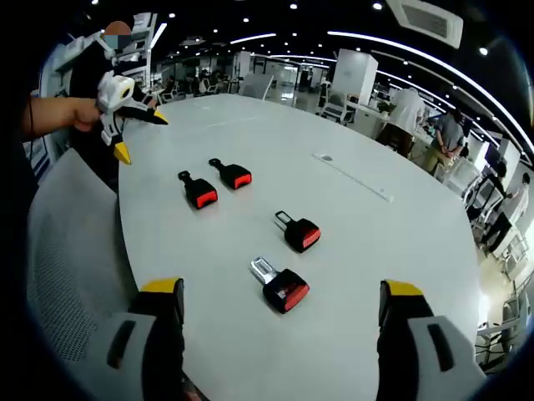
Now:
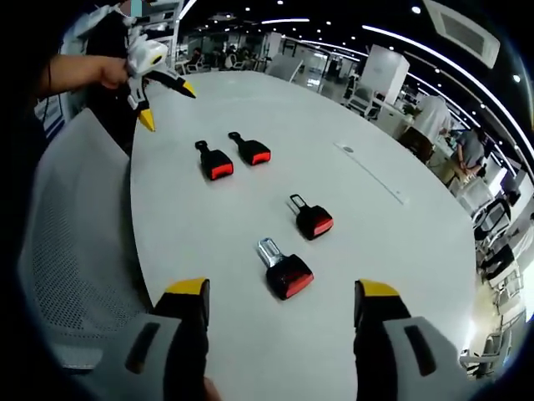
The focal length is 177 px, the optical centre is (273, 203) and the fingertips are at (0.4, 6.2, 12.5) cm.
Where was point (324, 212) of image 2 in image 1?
[311, 224]
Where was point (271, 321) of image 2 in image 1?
[273, 334]
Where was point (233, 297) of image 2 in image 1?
[233, 317]
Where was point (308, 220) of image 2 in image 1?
[296, 235]
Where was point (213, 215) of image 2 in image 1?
[203, 242]
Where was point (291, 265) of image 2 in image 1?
[286, 279]
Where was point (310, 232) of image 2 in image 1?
[300, 245]
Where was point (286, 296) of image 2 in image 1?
[285, 309]
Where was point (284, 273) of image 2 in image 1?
[279, 288]
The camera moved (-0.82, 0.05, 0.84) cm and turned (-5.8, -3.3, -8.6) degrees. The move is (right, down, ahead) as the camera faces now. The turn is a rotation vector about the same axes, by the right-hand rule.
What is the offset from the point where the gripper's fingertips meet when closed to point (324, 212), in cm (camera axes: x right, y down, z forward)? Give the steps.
Same point in image 1: (311, 224)
Lens distortion: small
Without the rotation = (311, 224) rotated by (5.8, 3.3, 8.6) degrees = (319, 212)
Disparity in x = 319 - 324 = -5 px, too small to triangulate
Depth by eye ≈ 27.9 cm
Right of the camera ≈ 8.4 cm
Down from the camera ≈ 1.4 cm
Offset = (right, down, depth) - fingertips = (8.4, 1.4, 27.9) - (0.4, 6.2, 12.5) = (8.0, -4.8, 15.4) cm
Between the fingers? no
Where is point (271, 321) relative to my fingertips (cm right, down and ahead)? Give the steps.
Same point in image 1: (273, 334)
Lens distortion: too large to triangulate
Depth by eye ≈ 18.5 cm
Right of the camera ≈ -0.2 cm
Down from the camera ≈ 14.6 cm
Offset = (right, down, depth) - fingertips = (-0.2, 14.6, 18.5) - (0.4, 6.2, 12.5) = (-0.6, 8.4, 6.0) cm
Between the fingers? no
